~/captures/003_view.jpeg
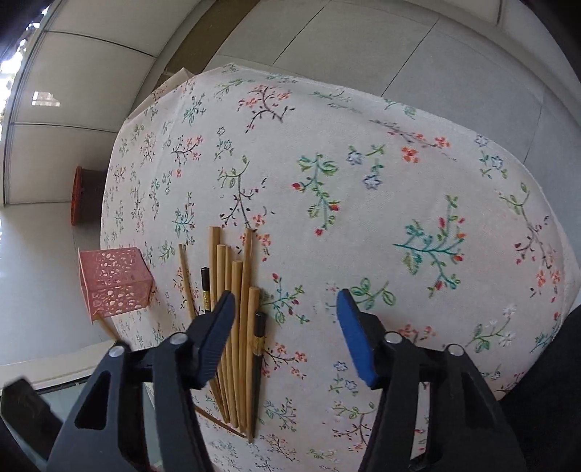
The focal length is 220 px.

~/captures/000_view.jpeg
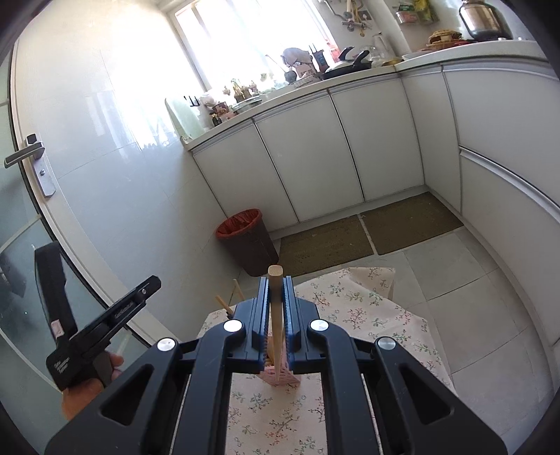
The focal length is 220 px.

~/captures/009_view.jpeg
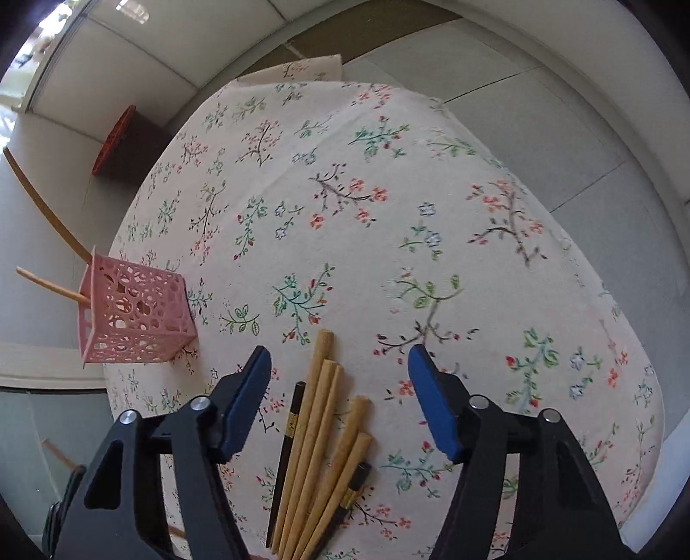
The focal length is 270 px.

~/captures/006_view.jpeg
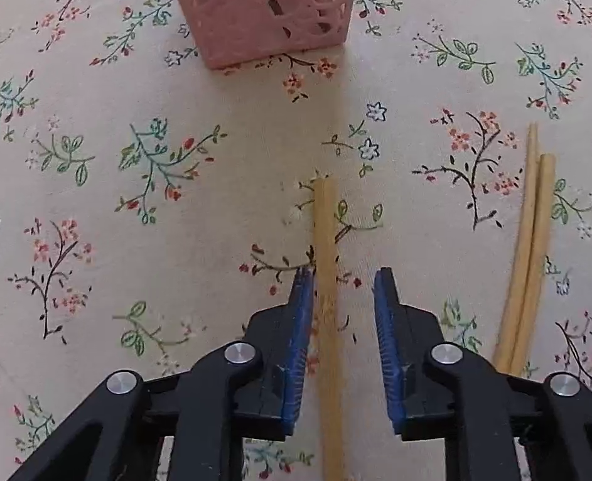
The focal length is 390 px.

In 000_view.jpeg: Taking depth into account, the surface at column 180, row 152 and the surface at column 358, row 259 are 40.8 inches apart.
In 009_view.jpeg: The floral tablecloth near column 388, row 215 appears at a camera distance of 6.1 inches.
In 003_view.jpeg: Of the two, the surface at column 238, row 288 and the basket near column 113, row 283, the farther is the basket near column 113, row 283.
